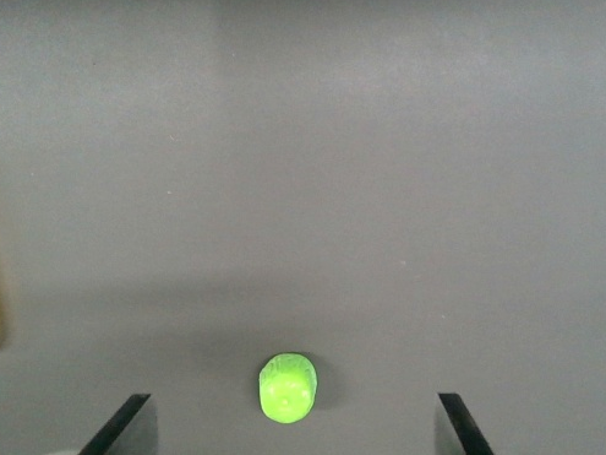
Teleop here, how wide is the apple so I can set the jaws? A grasp on the apple requires a jaw opening of about 6.9 cm.
